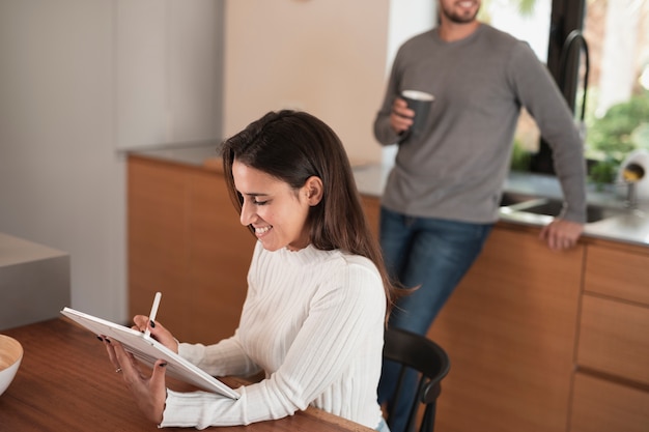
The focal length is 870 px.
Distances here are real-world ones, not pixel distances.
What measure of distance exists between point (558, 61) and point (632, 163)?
1.79 feet

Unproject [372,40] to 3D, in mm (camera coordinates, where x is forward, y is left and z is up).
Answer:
(3119, -172, 626)

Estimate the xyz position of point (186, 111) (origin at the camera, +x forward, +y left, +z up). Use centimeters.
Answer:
(357, 57, 43)

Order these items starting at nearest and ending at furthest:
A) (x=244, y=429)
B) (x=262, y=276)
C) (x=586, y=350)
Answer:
(x=244, y=429), (x=262, y=276), (x=586, y=350)

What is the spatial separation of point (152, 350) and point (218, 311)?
1927mm

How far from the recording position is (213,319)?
3209 millimetres

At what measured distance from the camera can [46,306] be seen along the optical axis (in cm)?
179

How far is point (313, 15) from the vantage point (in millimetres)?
3289

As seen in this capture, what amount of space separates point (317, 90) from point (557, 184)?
3.17ft

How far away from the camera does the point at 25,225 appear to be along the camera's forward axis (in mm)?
3166

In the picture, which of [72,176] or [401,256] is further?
[72,176]

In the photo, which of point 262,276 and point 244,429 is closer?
point 244,429

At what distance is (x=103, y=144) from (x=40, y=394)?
1.99 meters

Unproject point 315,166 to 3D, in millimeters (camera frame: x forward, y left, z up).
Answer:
(1438, 15, 82)

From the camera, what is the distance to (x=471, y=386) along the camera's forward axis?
8.42 ft

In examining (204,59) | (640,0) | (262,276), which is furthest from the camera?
(204,59)

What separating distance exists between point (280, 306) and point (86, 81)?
76.9 inches

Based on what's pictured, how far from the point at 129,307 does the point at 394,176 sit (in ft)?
4.94

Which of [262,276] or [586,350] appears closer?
[262,276]

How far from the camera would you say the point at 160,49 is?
11.1 feet

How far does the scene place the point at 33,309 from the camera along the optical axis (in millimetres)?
1770

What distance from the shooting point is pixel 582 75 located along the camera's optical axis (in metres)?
3.03

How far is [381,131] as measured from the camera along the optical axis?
8.05ft
